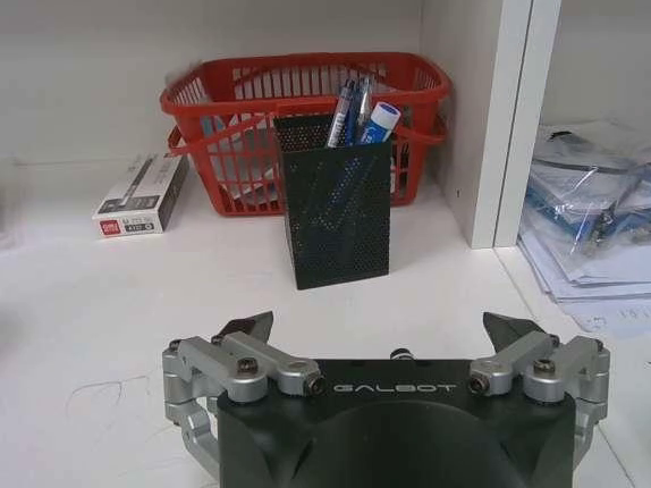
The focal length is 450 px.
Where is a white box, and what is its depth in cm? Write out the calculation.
Position in the image: (141, 192)
Opposite edges: (114, 185), (174, 207)
Apparent size = √((174 − 114)² + (207 − 185)²) = 64 px
True size ≈ 6.4 cm
Distance = focal length × true size ÷ apparent size = 450 × 6.4 ÷ 64 = 45.0 cm
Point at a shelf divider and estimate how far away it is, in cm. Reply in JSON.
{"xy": [510, 91], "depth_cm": 30.2}
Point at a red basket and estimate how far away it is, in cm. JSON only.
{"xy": [306, 104], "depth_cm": 34.2}
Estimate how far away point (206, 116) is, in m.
0.350
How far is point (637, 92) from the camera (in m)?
0.560
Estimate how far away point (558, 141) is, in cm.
44.8
